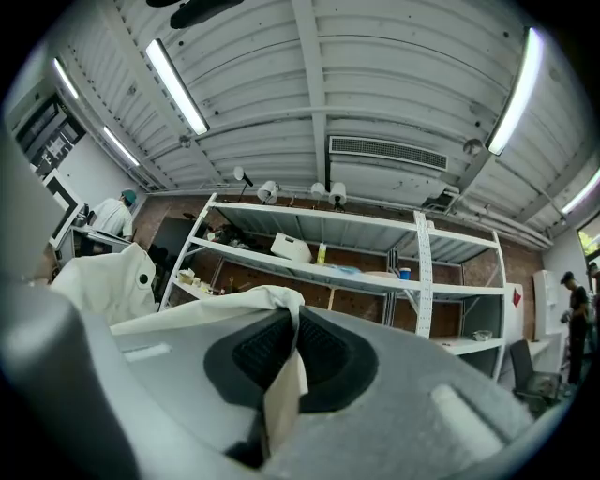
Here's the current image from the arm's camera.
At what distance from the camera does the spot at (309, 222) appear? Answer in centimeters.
Roughly 122.0 cm from the viewpoint.
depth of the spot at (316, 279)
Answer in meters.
The depth is 1.340 m.
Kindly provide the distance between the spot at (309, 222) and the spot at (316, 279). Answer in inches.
Around 22.1 in, point to point.
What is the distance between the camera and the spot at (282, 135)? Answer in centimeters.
The depth is 149.4 cm.
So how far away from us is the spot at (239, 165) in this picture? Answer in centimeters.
Depth: 209.1 cm.
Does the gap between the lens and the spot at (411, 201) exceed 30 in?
Yes
